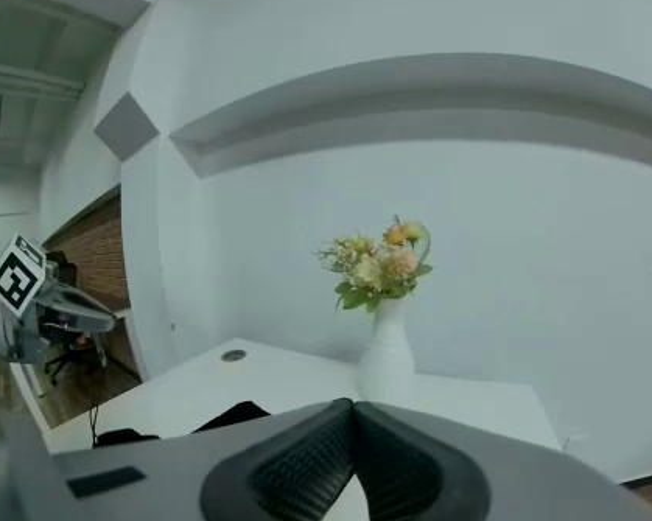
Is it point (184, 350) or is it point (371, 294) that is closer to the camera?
point (371, 294)

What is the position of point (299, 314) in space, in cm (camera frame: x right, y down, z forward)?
(-9.1, 18.3, 78.1)

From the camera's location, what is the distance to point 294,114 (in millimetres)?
715

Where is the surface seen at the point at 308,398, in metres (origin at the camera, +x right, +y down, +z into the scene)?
(-0.037, 0.260, 0.402)

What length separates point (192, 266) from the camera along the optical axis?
91.1cm

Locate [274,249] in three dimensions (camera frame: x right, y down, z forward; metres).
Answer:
(-0.173, -0.037, 0.795)

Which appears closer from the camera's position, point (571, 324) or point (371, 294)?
point (371, 294)

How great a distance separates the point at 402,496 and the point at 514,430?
0.374m

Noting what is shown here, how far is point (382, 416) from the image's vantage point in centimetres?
8.3

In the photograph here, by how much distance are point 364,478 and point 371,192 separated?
2.100ft

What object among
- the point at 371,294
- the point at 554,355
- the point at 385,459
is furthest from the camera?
the point at 554,355

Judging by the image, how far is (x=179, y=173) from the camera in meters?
0.842

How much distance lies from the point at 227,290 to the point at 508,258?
960mm

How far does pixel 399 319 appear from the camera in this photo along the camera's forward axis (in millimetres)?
354

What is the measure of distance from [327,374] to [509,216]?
59.1 centimetres

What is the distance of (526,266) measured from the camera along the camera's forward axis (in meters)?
0.479

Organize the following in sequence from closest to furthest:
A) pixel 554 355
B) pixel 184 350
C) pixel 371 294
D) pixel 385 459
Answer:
pixel 385 459 < pixel 371 294 < pixel 554 355 < pixel 184 350

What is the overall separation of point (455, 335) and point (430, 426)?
612 mm

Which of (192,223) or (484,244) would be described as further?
(192,223)

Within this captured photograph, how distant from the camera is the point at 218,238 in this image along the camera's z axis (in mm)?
906

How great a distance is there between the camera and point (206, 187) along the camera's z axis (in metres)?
0.911

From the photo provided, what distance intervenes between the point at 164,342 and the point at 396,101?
1.196m

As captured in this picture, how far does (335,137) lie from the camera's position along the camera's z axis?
26.30 inches
